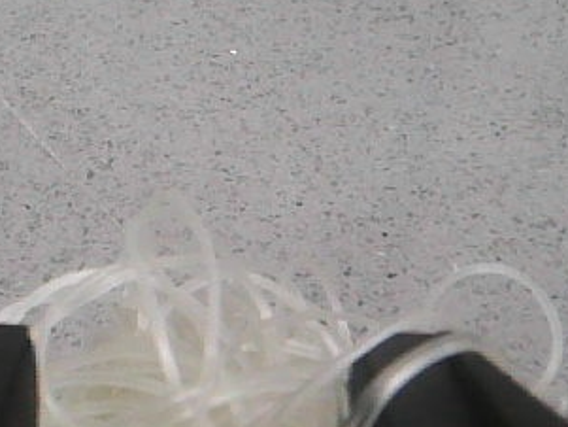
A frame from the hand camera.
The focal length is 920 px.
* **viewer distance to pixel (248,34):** 15 in
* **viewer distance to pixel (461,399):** 4 in
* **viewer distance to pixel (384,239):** 13 in
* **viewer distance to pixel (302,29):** 16 in
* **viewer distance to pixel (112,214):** 13 in
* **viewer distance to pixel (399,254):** 13 in
